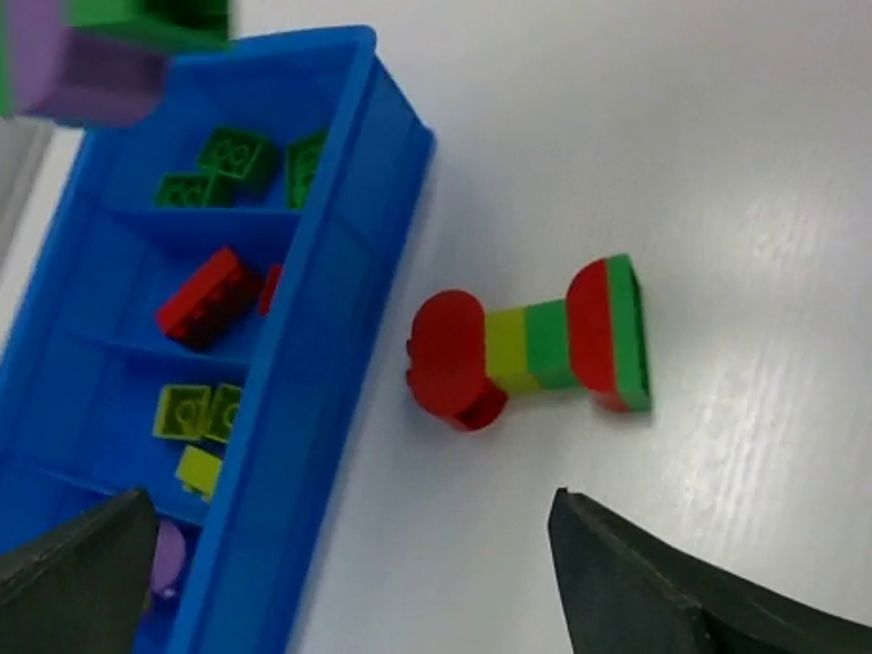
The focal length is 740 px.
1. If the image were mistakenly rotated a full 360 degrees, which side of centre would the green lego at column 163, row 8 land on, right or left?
left
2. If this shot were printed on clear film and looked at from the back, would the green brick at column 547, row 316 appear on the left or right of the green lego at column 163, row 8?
left
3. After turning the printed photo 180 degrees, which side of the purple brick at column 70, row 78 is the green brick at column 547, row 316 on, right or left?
left
